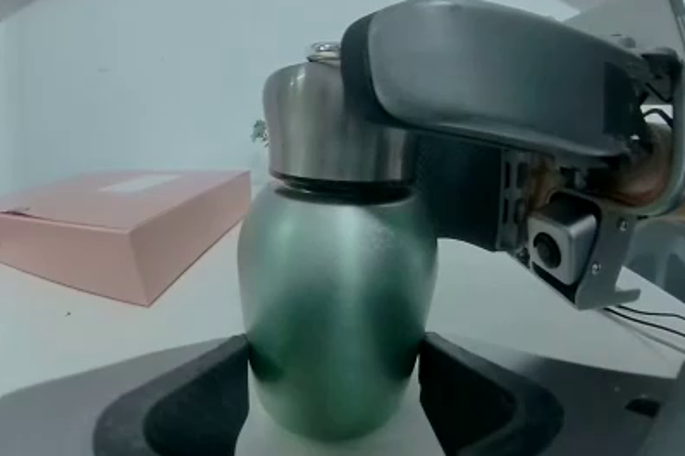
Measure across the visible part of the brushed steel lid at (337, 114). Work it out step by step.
Physical size ≈ 2.8 cm
Endpoints: (336, 186), (339, 68)
Size in the image = sqrt((339 - 336)^2 + (186 - 68)^2) = 118 px
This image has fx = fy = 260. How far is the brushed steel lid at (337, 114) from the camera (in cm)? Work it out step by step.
Distance = focal length * physical size / size in the image = 260 * 2.8 / 118 = 6.2 cm
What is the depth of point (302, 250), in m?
0.062
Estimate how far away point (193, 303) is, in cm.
16.7
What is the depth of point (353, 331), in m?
0.064
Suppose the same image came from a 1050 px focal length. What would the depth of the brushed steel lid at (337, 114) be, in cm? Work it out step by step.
Distance = focal length * physical size / size in the image = 1050 * 2.8 / 118 = 24.9 cm
